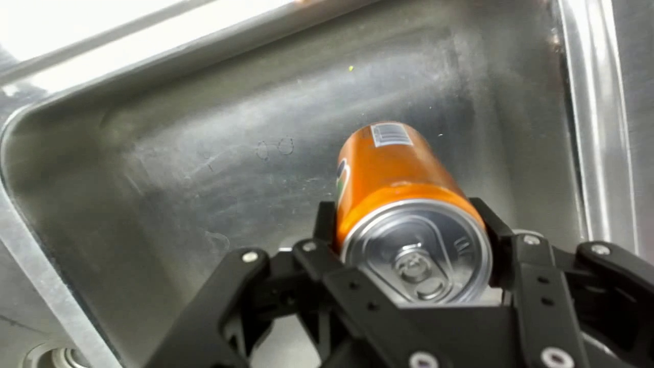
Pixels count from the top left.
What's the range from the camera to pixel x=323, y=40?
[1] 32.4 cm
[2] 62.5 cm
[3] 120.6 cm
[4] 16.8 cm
1
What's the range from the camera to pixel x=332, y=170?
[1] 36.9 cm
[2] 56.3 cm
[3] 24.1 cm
1
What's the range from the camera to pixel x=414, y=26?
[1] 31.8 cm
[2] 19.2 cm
1
